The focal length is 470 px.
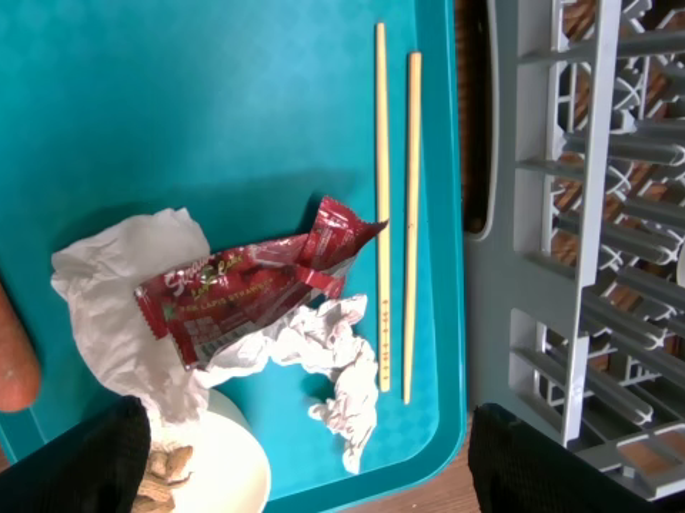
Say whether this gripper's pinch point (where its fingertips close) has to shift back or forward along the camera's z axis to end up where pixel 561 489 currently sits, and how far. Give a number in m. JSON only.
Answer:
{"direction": "back", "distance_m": 0.026}

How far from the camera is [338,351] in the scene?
10.66 inches

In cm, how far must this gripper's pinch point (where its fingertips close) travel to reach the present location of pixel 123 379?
17.7

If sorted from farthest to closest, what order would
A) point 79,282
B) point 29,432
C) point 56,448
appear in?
point 29,432 > point 79,282 > point 56,448

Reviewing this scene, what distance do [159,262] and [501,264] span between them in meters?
0.199

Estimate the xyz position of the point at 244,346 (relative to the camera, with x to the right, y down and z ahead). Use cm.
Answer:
(-5.7, 5.3, 26.7)

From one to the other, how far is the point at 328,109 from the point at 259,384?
18.3 cm

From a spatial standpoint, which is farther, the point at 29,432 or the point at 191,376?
the point at 29,432

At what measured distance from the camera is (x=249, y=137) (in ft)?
0.846

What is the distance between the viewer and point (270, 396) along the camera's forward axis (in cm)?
31.7

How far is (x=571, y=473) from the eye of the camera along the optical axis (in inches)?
2.65

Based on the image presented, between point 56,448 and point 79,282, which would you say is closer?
point 56,448

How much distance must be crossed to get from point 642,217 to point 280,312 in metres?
0.255

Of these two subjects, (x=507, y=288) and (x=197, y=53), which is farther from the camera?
(x=507, y=288)

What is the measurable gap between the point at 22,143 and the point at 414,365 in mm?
283

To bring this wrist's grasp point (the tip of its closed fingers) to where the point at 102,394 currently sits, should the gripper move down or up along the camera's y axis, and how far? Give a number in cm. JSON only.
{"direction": "down", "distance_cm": 5.3}

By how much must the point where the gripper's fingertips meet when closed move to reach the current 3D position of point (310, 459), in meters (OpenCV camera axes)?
(-0.017, 0.118, 0.249)

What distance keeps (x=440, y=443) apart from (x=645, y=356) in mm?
160

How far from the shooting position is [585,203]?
215 mm

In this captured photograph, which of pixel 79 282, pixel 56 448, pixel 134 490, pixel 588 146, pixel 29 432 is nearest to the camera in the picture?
pixel 56 448

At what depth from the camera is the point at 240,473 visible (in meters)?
0.298

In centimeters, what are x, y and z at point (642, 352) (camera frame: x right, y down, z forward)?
(21.5, 6.9, 34.5)

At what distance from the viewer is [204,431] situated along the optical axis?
11.45 inches

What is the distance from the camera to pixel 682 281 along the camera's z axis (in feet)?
1.082

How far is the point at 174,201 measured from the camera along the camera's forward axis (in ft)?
0.844

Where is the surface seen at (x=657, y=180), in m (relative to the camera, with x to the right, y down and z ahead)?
(0.212, -0.052, 0.326)

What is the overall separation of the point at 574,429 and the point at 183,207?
0.824 ft
